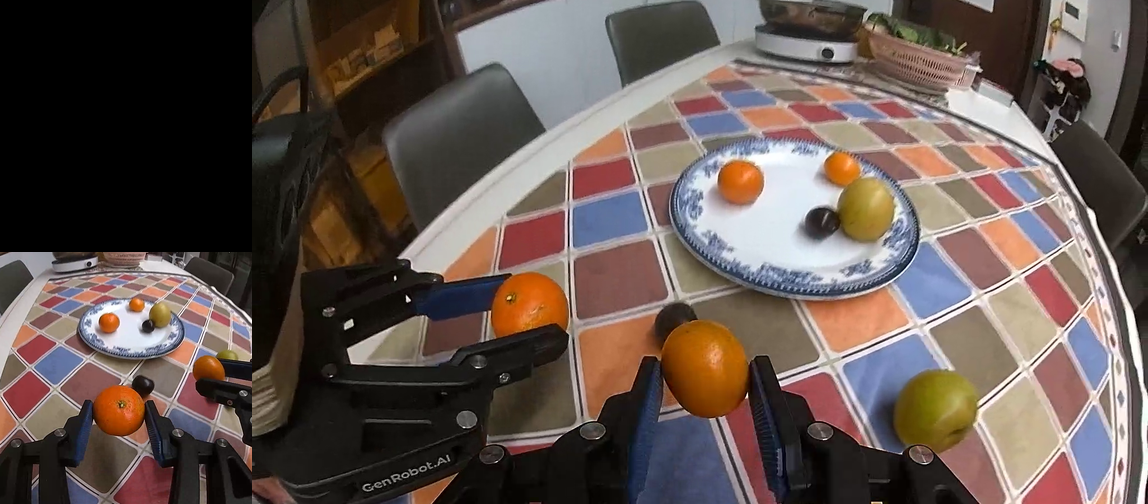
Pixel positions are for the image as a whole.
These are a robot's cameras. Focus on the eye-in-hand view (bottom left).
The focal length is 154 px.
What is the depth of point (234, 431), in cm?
16.3
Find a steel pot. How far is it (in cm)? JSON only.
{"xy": [75, 254], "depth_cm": 56.4}
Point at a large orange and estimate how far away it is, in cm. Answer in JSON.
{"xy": [119, 413], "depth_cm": 10.2}
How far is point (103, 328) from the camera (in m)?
0.28
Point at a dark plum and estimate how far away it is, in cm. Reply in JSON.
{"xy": [143, 385], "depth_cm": 19.4}
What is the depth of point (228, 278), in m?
0.53
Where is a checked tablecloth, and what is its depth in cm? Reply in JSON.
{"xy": [60, 363], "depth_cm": 24.6}
